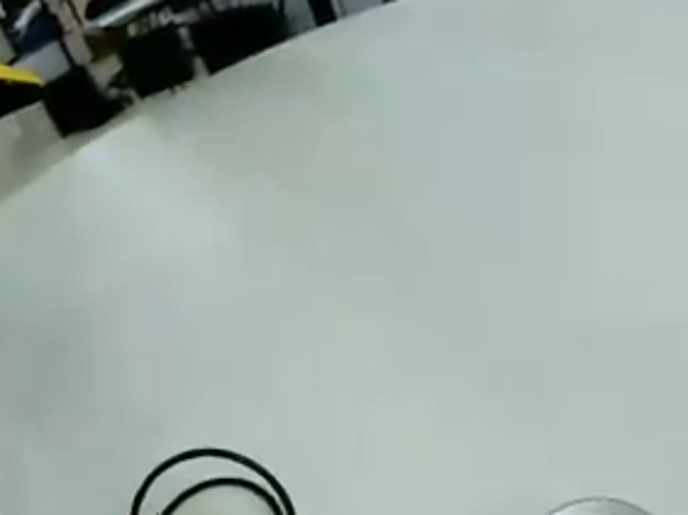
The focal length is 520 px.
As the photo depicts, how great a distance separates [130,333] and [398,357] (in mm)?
116

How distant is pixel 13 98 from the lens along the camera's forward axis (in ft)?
0.541

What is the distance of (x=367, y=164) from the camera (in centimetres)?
27.0

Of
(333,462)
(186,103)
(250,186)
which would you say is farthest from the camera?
(186,103)

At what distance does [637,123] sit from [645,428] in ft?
0.638

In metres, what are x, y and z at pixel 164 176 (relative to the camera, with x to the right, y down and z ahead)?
(-0.117, -0.055, 0.326)

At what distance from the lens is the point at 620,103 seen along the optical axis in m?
0.272

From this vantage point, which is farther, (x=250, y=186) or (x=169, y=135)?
(x=169, y=135)

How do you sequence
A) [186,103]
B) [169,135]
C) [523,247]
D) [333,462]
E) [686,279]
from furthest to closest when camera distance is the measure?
[186,103]
[169,135]
[523,247]
[686,279]
[333,462]

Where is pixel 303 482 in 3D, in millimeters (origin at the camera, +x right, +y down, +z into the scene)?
(-10, 63, 135)

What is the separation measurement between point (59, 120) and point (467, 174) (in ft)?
12.168

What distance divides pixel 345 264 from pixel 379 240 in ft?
0.061

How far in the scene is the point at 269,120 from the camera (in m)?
0.356

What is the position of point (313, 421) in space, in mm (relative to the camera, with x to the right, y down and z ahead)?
(-9, 50, 152)

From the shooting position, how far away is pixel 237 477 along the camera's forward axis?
14.0 centimetres

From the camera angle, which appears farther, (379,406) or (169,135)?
(169,135)

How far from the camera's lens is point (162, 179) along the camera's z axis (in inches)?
12.76

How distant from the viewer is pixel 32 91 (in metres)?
0.166

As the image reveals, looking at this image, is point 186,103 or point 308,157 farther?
point 186,103

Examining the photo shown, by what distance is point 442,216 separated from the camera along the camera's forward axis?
21.9cm

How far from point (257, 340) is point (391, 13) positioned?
0.491 meters

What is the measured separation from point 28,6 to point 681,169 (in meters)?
3.975

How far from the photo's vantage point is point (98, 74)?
3.458m
